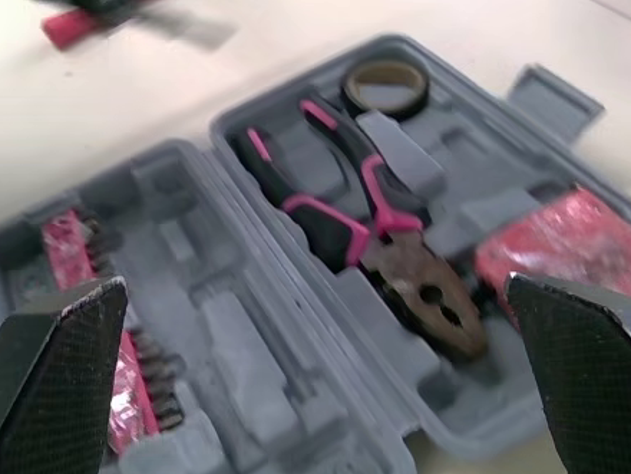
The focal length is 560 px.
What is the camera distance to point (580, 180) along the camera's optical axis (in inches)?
9.11

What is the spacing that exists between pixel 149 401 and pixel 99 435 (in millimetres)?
121

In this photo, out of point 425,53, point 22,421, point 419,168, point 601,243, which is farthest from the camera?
point 425,53

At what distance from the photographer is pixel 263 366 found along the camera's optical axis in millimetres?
198

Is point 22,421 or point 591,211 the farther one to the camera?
point 591,211

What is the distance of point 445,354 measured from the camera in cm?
19.9

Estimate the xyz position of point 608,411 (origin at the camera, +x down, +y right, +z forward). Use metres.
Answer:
(0.023, 0.038, 0.076)

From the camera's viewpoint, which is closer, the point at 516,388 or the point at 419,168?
the point at 516,388

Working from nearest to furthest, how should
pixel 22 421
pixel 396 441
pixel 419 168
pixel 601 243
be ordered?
pixel 22 421
pixel 396 441
pixel 601 243
pixel 419 168

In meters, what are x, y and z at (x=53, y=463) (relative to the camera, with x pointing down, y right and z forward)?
(0.028, -0.032, 0.065)

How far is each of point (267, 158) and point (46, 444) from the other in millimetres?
206

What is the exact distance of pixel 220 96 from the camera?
1.021ft

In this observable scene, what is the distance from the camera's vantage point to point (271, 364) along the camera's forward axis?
198 mm

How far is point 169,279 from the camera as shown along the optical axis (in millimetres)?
233

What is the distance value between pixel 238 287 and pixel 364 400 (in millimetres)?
69

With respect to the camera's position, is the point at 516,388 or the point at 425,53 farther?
the point at 425,53

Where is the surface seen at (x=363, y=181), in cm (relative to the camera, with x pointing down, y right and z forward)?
(-2.4, 2.0, 24.8)

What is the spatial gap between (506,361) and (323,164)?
0.121 meters

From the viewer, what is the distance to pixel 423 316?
0.661 ft

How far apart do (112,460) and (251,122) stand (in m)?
0.169

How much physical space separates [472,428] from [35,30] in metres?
0.388

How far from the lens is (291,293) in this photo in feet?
0.702

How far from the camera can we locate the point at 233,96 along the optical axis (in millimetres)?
309
